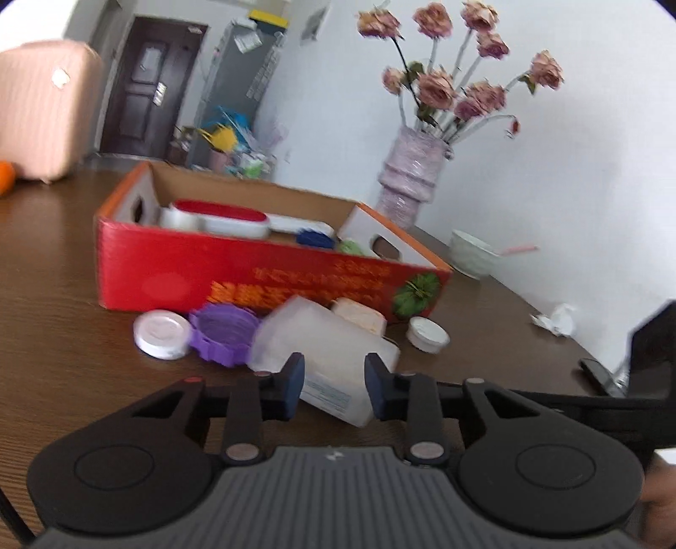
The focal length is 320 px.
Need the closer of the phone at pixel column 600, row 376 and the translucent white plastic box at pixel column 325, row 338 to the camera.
The translucent white plastic box.
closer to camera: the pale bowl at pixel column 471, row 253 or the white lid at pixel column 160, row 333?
The white lid is the nearer one.
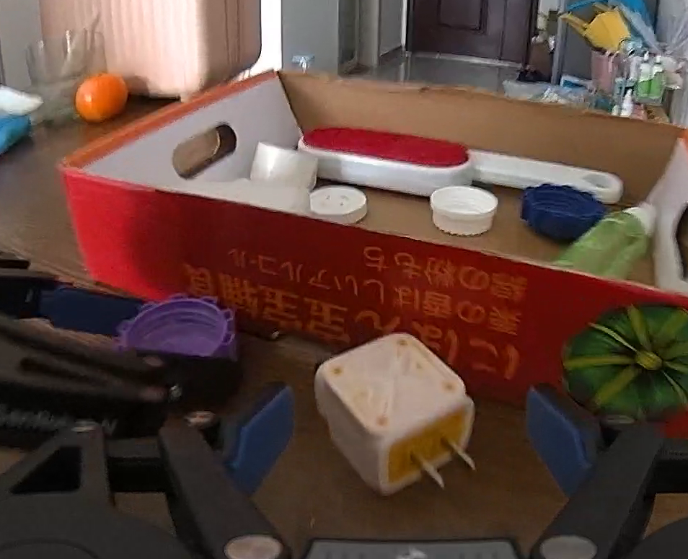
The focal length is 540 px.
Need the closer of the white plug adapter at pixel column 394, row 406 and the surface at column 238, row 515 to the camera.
The surface at column 238, row 515.
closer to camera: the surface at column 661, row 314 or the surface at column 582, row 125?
The surface at column 661, row 314 is the nearer one.
